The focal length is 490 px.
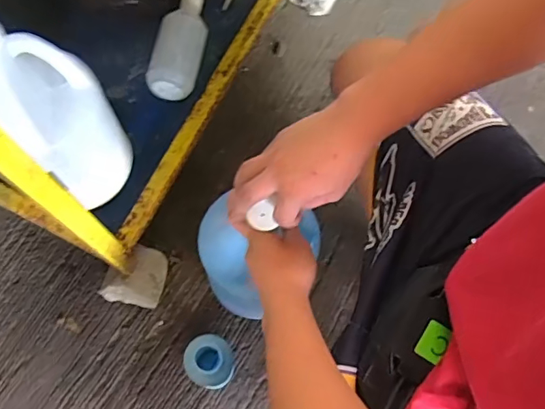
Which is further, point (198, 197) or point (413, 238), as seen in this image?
point (198, 197)

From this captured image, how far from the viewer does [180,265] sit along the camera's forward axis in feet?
2.524

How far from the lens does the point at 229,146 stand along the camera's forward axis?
33.25 inches

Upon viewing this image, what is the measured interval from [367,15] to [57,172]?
0.684 metres

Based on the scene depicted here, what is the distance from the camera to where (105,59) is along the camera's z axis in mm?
788

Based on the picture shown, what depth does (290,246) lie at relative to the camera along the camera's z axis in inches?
19.47

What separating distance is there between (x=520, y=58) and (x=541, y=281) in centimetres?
17.8

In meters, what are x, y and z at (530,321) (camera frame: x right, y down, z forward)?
(0.155, 0.072, 0.306)

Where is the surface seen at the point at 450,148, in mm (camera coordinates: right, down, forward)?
(175, -54, 508)

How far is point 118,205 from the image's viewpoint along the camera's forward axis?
2.280 ft

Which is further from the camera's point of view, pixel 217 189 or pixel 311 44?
pixel 311 44

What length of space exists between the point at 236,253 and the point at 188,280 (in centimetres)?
23.0

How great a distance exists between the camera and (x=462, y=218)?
49.3cm

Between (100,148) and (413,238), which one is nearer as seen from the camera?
(413,238)

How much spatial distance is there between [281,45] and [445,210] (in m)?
0.557

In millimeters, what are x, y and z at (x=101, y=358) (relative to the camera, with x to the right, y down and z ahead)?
(-261, 235, 710)

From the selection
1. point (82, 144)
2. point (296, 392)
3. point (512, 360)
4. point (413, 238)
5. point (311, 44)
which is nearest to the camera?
point (512, 360)

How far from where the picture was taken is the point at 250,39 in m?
0.770

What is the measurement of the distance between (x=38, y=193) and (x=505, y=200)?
17.22 inches

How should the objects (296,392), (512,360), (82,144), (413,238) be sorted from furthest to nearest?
(82,144) > (413,238) > (296,392) > (512,360)

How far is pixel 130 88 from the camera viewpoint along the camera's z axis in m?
0.772

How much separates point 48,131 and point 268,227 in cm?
28.0

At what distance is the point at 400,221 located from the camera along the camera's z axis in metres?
0.492
